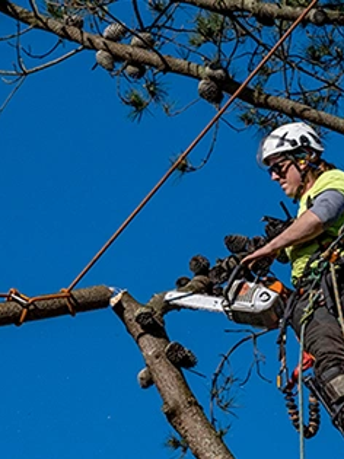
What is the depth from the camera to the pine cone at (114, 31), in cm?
1128.3
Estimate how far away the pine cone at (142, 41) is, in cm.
1131.5
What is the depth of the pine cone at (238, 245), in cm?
981.9
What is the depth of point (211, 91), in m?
10.909
